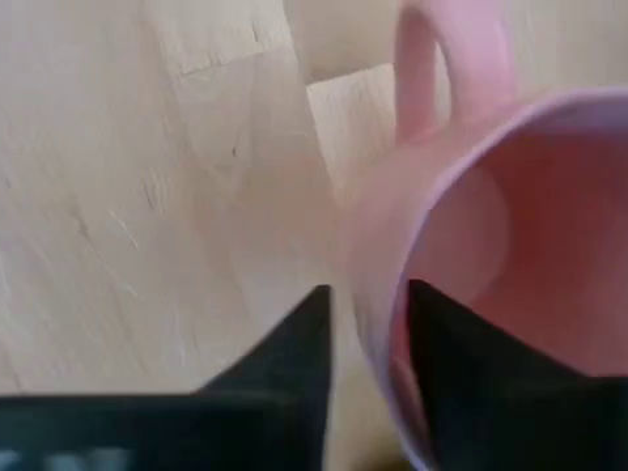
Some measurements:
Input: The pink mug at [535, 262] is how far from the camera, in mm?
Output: About 154 millimetres
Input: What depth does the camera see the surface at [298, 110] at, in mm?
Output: About 157 millimetres
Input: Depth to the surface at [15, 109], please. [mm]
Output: About 149 millimetres
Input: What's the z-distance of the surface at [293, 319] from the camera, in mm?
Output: About 84 millimetres
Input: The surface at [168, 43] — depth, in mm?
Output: About 150 millimetres
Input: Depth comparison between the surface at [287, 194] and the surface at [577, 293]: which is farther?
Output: The surface at [287, 194]
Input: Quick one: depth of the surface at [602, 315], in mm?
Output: About 123 millimetres
